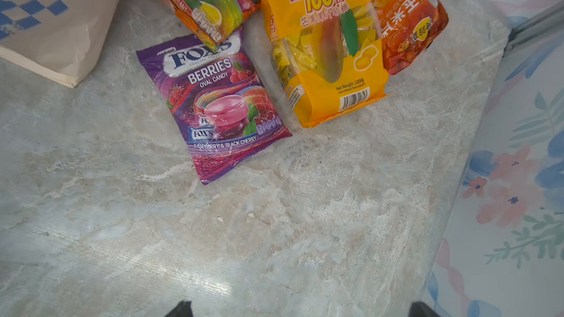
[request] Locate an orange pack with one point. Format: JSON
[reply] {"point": [204, 20]}
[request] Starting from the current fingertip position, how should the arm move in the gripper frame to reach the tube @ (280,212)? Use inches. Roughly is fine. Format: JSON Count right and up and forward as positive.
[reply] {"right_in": null, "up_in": null, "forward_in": null}
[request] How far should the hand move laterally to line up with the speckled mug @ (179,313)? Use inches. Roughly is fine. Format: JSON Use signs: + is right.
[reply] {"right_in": null}
